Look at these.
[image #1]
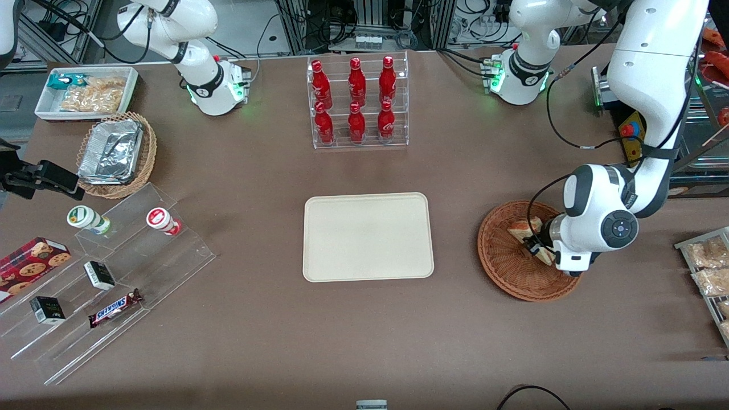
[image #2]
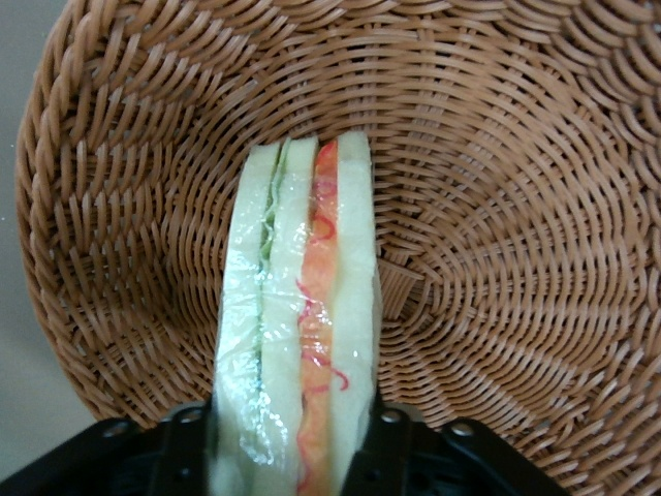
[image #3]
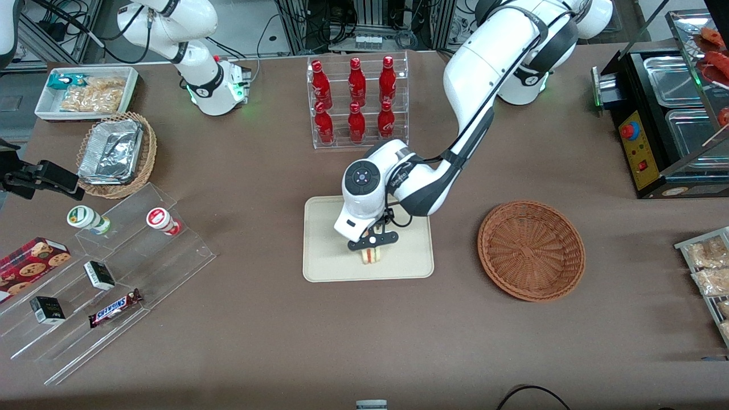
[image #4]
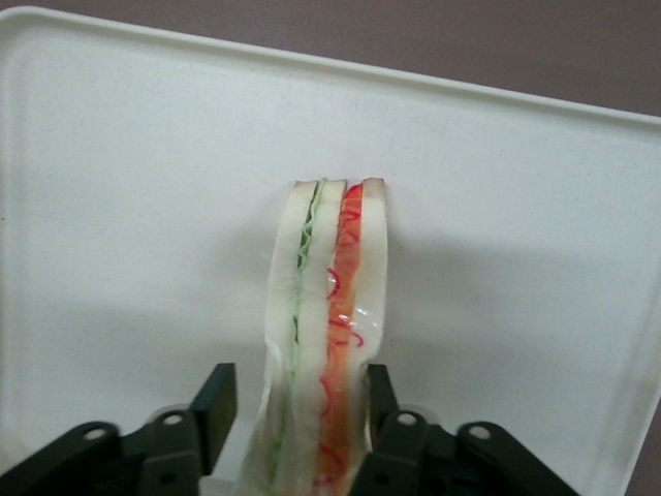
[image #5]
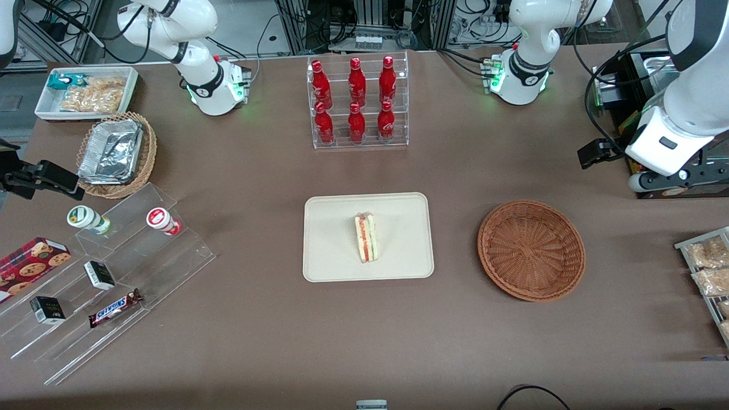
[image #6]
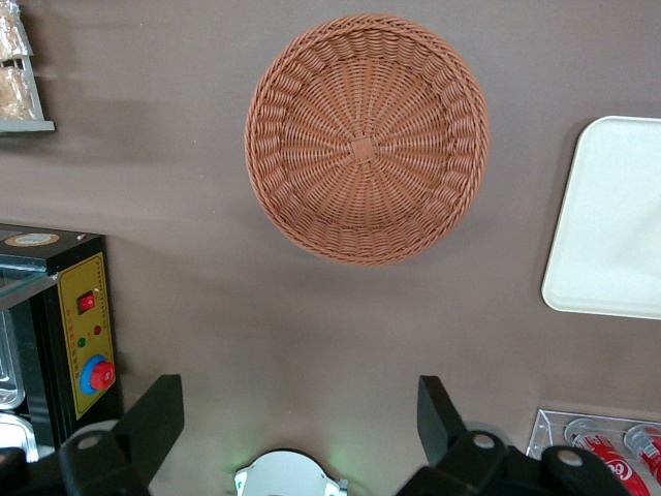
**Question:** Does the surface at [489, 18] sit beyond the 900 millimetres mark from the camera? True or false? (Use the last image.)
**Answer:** false

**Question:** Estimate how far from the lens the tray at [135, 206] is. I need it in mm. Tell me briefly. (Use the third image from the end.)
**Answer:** Estimated at 214 millimetres.

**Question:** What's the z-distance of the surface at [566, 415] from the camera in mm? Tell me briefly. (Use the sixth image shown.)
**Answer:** Roughly 631 millimetres.

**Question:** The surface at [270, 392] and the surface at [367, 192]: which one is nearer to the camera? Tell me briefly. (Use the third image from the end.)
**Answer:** The nearer one is the surface at [270, 392].

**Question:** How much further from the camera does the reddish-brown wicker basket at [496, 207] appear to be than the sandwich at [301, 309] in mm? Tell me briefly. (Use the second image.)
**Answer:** Depth difference is 45 millimetres.

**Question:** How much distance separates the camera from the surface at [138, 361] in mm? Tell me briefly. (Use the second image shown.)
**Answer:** 200 millimetres or so.

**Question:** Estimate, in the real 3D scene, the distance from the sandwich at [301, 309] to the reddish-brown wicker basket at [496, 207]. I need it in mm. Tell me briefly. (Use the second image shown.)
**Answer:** roughly 97 millimetres

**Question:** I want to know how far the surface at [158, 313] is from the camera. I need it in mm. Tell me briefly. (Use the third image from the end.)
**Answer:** About 226 millimetres from the camera.

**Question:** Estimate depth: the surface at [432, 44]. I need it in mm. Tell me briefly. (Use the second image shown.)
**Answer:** Roughly 146 millimetres from the viewpoint.

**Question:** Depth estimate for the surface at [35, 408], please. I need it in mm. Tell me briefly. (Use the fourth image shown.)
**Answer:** That's 237 millimetres.

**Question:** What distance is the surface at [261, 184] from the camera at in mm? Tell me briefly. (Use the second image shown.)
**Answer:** About 138 millimetres.

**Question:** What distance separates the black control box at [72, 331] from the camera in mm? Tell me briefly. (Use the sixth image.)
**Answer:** About 542 millimetres.

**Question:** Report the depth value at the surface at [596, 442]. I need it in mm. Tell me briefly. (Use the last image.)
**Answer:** Roughly 607 millimetres.

